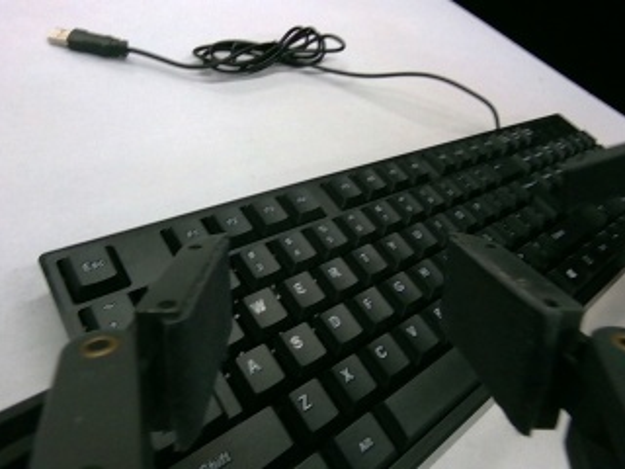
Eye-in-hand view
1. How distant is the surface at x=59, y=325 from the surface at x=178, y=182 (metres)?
Estimated: 0.091 metres.
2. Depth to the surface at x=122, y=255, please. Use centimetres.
That's 15.5 centimetres.
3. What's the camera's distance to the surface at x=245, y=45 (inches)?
Close to 12.1 inches.
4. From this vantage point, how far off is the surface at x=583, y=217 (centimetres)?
I'd say 28.0 centimetres.
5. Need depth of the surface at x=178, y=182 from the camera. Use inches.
It's roughly 8.5 inches from the lens.
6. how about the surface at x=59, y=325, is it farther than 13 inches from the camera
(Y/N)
N
